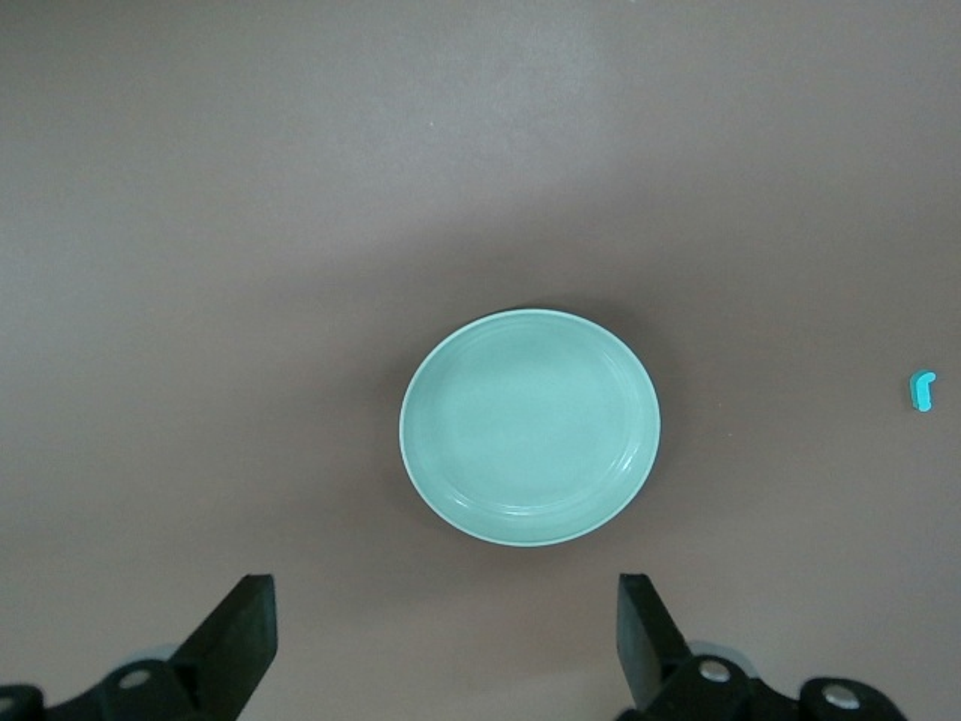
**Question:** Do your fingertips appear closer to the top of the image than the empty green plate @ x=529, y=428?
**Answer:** No.

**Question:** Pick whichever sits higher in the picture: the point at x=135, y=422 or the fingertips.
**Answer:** The point at x=135, y=422.

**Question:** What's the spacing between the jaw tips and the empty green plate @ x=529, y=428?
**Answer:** 30.2 cm.

